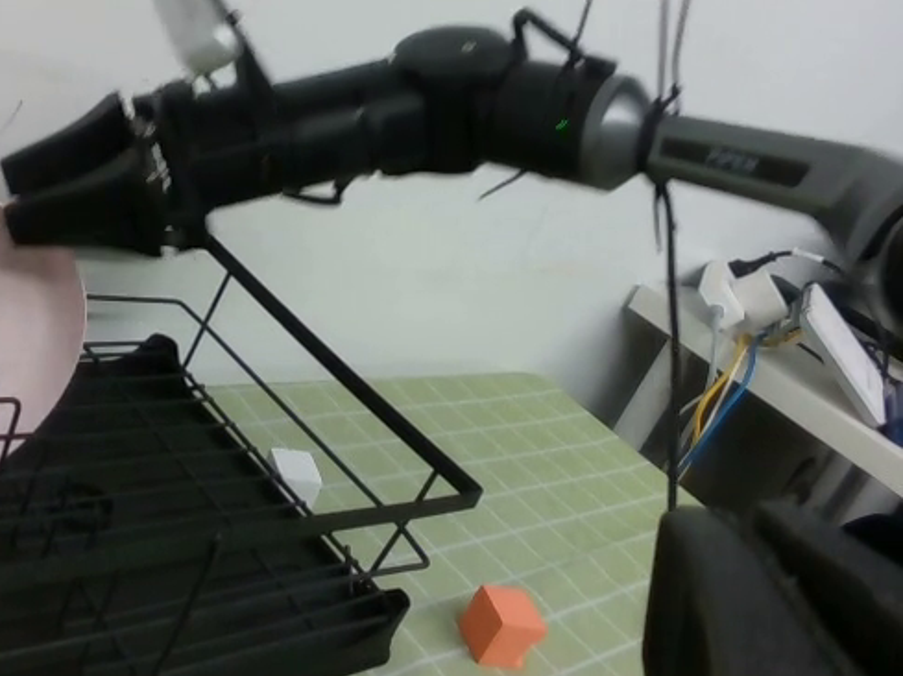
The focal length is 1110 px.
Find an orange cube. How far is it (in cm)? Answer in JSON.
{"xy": [503, 623], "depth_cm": 71.0}
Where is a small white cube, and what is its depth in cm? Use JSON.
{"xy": [298, 470], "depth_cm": 79.3}
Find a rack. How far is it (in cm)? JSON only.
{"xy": [120, 603], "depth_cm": 61.9}
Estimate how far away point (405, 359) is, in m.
1.11
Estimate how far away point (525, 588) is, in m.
0.81
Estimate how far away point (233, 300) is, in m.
0.90
